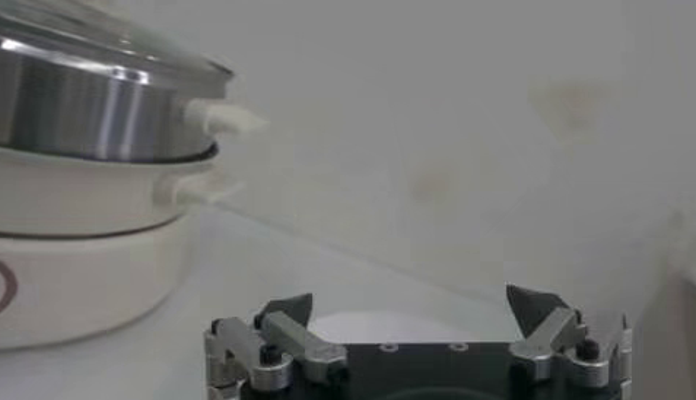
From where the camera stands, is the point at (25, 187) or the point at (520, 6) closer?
The point at (25, 187).
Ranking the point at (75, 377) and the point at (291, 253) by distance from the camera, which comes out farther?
The point at (291, 253).
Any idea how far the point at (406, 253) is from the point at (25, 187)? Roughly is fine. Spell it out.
Fifty-two centimetres.
